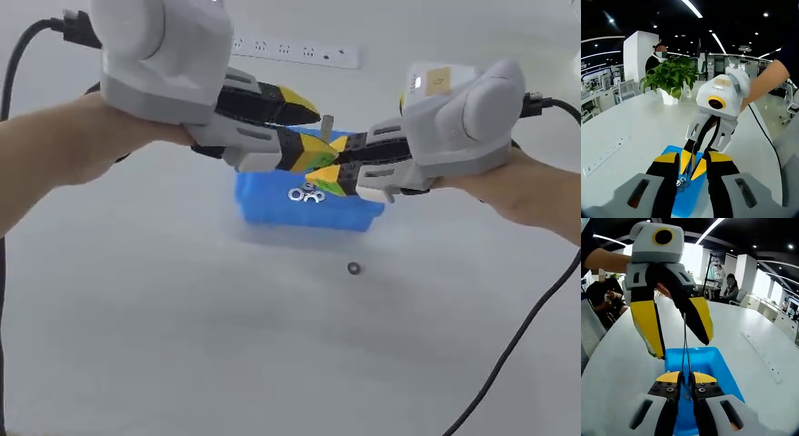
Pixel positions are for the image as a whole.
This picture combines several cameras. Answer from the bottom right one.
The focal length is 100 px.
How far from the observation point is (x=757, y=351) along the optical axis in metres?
0.30

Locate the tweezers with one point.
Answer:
(685, 347)

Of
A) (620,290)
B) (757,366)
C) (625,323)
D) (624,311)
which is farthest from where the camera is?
(620,290)

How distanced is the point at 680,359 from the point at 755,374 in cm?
22.6

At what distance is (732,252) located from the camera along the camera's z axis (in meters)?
2.98

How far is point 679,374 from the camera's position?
10.2 cm

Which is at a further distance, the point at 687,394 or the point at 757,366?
the point at 757,366

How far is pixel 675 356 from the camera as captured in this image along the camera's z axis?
0.20 metres

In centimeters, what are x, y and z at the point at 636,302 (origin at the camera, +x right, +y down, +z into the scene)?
(-4.7, -2.2, 7.3)

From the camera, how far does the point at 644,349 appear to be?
0.796 ft

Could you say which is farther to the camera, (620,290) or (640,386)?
(620,290)

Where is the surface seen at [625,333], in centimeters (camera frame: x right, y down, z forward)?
(-22.2, 2.3, 27.8)

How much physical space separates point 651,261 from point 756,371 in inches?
14.27

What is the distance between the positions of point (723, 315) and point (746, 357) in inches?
13.12

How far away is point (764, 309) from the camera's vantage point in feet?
7.43

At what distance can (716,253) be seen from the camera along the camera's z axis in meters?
1.38

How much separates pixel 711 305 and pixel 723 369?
562 millimetres

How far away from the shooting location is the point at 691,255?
3.14 metres
